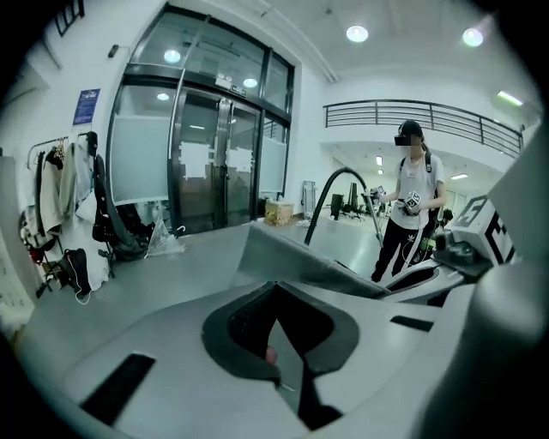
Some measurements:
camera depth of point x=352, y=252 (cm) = 197
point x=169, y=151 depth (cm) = 143
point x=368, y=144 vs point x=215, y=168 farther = point x=368, y=144
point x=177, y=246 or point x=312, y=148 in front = point x=177, y=246
